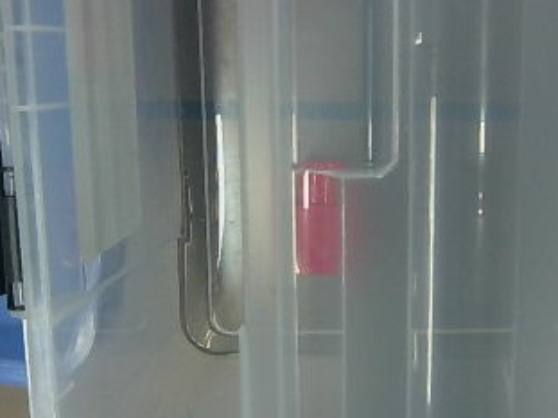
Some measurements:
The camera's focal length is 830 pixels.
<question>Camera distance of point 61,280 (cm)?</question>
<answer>31.6 cm.</answer>
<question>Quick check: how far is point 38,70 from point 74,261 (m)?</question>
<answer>0.076 m.</answer>
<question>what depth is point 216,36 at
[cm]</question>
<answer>45.1 cm.</answer>
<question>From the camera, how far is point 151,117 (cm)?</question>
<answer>41.5 cm.</answer>
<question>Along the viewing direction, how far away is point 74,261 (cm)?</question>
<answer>32.6 cm.</answer>
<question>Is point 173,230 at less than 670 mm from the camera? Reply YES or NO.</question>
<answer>YES.</answer>
